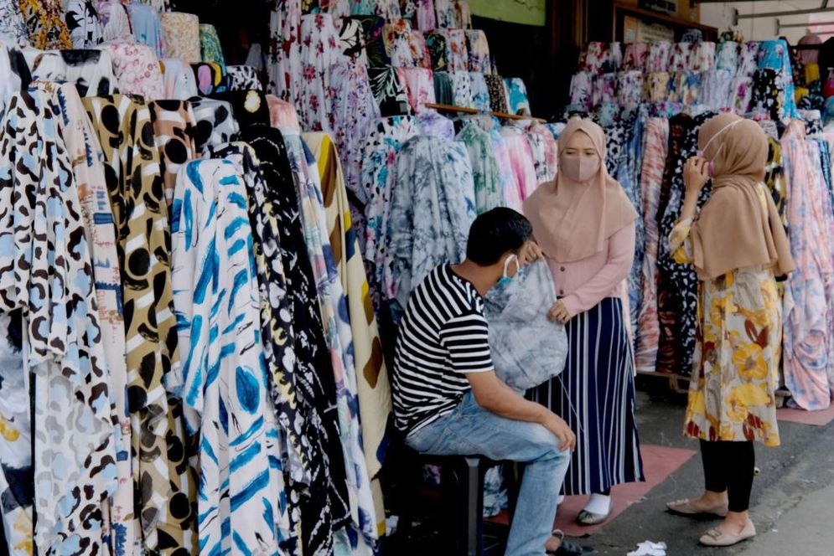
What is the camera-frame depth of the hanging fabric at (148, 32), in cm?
363.3
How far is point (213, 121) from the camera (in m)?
2.69
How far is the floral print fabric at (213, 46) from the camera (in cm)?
407.0
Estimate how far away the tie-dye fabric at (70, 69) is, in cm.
252.5
